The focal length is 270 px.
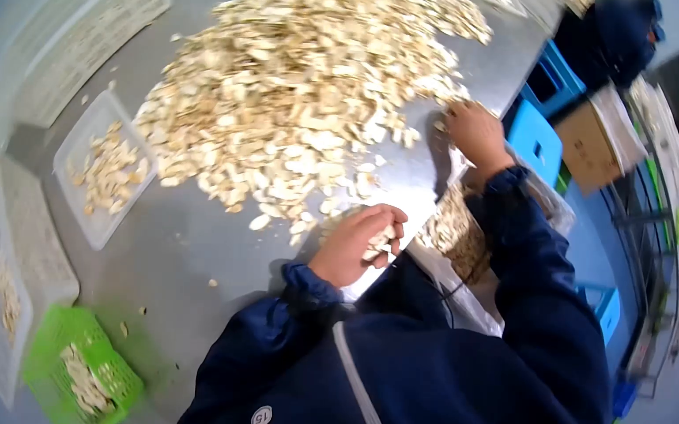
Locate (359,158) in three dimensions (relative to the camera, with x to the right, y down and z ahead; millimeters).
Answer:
(31, -85, 424)

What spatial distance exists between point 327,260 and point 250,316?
129 millimetres

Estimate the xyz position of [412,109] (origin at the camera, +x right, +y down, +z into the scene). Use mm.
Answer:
(133, -185, 456)

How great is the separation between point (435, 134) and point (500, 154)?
134 millimetres

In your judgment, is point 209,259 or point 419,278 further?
point 419,278

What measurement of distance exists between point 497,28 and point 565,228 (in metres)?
0.582

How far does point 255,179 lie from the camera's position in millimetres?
394

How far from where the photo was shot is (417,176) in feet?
1.429

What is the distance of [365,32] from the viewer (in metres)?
0.397

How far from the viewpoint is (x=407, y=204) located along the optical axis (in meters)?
0.424

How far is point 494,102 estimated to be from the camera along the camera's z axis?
0.488 metres

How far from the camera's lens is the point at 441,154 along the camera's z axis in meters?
0.459

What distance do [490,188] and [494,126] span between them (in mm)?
111

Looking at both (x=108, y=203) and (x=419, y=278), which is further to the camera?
(x=419, y=278)

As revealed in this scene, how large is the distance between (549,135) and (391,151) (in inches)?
32.03

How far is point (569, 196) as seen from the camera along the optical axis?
125.5 cm

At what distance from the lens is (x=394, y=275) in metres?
0.452

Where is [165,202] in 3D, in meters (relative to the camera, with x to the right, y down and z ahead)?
(-0.279, -0.013, 0.371)

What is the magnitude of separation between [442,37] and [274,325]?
655 millimetres

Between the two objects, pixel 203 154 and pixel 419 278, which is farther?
pixel 419 278

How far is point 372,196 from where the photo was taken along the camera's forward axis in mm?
417
